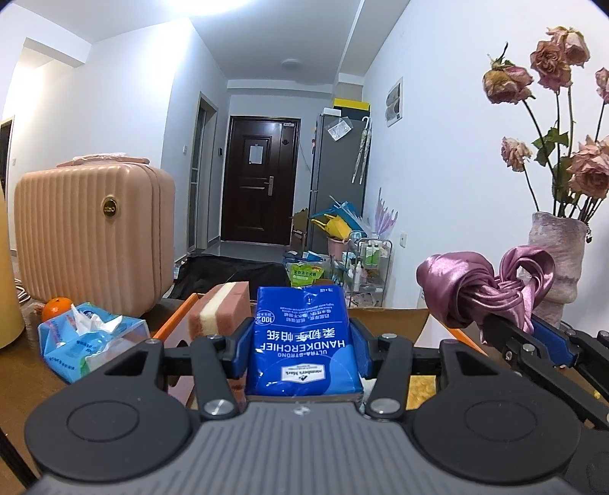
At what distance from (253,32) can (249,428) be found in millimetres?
3539

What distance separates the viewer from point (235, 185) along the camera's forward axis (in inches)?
182.14

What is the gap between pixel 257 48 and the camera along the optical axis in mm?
2867

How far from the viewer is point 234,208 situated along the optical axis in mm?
4710

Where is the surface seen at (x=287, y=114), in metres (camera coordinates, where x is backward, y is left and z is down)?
(-4.336, 0.260, -2.322)

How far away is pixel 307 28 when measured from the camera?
7.723ft

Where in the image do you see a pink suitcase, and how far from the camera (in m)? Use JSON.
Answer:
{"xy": [93, 232], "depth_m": 0.323}

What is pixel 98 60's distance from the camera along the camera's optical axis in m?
2.010

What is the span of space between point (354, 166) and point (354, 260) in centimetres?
123.5

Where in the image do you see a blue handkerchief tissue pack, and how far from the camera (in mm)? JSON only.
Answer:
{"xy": [302, 350], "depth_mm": 128}

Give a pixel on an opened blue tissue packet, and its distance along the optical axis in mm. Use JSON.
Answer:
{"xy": [89, 344], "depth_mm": 231}

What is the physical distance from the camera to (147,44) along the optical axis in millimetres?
2035

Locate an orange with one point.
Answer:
(57,306)

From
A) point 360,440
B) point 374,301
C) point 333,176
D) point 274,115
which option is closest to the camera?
point 360,440

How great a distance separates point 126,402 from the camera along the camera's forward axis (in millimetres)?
52

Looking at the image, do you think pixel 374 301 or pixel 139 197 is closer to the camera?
pixel 139 197

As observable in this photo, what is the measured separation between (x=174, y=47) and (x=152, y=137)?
995mm

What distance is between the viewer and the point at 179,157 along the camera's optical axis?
9.095ft

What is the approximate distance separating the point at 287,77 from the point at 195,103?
66.45 inches

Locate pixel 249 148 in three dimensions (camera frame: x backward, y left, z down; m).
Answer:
(-4.493, 0.900, -1.773)

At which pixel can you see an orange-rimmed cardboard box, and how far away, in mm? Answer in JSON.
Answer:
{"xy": [396, 318], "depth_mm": 376}

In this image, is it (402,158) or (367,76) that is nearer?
(402,158)
